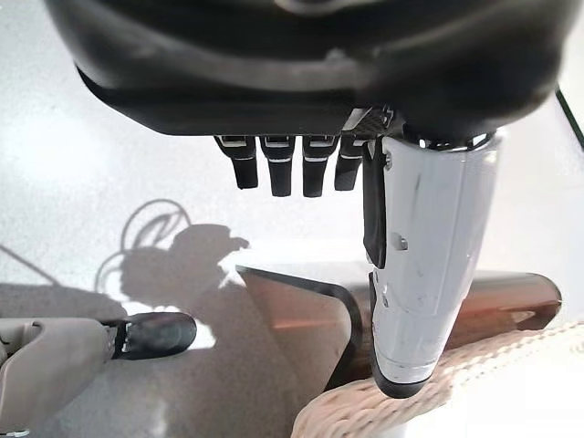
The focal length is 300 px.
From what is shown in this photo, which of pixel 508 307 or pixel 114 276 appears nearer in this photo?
pixel 508 307

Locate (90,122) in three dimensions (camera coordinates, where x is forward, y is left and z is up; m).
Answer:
(0.524, 0.371, 0.165)

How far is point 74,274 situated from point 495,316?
559 millimetres

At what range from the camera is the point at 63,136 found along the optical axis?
0.504 m

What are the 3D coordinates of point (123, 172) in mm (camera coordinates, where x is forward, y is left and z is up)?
(522, 310, 77)

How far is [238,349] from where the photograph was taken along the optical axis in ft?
1.687

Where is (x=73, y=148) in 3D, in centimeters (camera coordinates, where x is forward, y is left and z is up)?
(50.4, 38.6, 11.5)

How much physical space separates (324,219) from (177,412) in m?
0.427

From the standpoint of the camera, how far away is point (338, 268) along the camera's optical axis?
2.044 feet

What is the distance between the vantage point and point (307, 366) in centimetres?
54.5

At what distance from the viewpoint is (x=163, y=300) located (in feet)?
1.613

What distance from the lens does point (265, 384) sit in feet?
1.685

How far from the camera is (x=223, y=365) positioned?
49.8 cm

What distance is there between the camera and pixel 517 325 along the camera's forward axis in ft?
0.904

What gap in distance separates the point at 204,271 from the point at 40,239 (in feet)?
0.819

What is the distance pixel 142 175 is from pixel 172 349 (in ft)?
0.983

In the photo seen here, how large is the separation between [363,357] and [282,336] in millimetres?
367

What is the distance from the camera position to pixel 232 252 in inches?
21.83

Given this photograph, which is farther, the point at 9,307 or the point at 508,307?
the point at 9,307

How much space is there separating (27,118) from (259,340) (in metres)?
0.548
